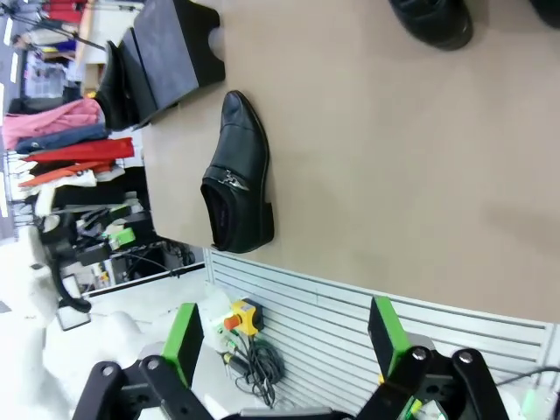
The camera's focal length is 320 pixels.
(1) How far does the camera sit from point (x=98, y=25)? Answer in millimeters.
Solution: 2460 millimetres
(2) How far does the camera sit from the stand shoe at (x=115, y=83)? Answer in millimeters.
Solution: 727 millimetres
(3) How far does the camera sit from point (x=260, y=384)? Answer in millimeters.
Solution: 886 millimetres
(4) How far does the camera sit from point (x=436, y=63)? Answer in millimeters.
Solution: 285 millimetres
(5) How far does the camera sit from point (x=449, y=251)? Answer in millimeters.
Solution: 318 millimetres
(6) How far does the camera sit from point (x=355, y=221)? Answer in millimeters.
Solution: 410 millimetres
